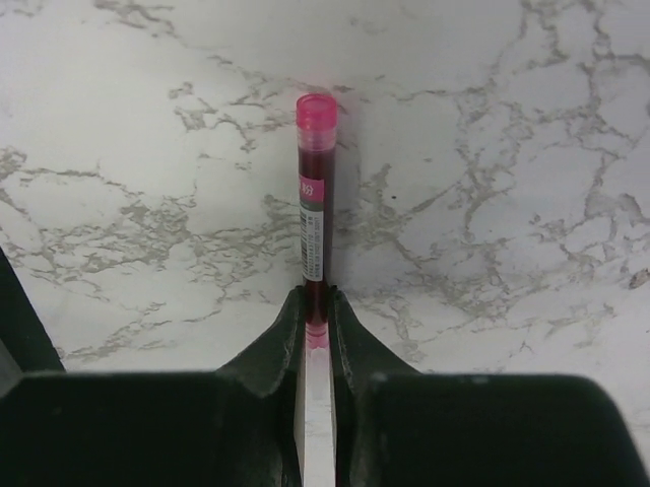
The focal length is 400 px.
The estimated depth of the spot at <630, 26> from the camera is 3 inches.
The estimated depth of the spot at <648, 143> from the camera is 4 inches.
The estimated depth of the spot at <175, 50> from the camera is 3 inches.
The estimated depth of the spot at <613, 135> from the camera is 4 inches.
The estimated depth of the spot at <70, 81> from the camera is 4 inches.
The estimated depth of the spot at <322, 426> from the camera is 10 inches.
